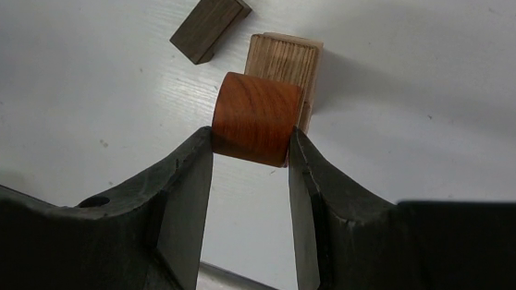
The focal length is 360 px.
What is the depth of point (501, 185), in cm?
28.4
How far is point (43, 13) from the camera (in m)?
0.338
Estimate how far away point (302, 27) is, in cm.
29.5
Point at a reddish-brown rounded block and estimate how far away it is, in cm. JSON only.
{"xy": [257, 110], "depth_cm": 14.6}
